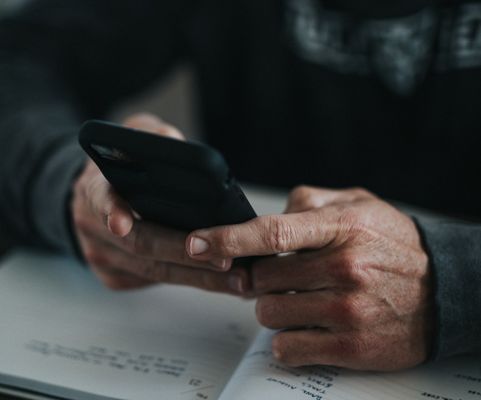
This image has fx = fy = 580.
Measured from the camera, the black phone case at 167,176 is 325 millimeters away.
